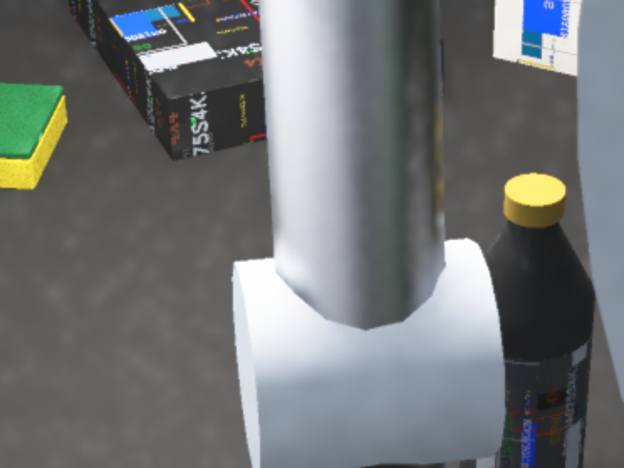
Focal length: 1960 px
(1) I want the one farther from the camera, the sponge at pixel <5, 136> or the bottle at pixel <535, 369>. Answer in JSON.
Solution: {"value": "sponge"}
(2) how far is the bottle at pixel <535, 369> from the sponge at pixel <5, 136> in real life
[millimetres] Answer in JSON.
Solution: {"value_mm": 525}
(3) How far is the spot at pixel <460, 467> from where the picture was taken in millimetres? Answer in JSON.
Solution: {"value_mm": 1083}
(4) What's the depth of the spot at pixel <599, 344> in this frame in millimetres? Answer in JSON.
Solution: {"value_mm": 1220}
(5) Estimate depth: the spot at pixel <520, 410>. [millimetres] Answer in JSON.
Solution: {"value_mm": 1023}
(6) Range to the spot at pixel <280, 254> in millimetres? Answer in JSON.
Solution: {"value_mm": 903}
